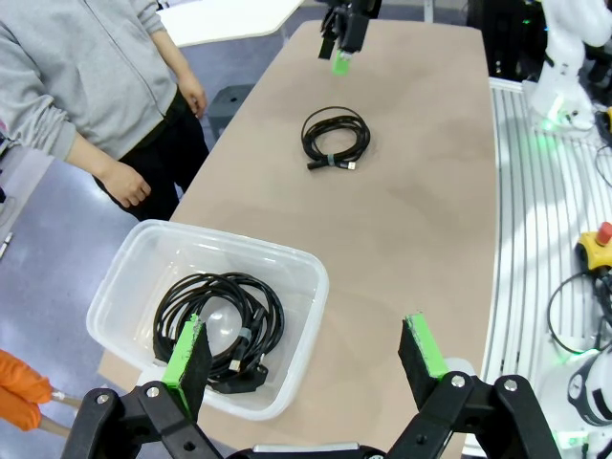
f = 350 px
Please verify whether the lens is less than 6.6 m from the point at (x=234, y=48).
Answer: Yes.
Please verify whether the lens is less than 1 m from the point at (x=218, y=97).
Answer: No.
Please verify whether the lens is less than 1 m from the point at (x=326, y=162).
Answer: Yes.
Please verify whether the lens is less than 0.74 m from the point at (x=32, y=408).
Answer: No.
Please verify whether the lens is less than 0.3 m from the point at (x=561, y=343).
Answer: No.
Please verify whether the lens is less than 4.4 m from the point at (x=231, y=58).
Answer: Yes.
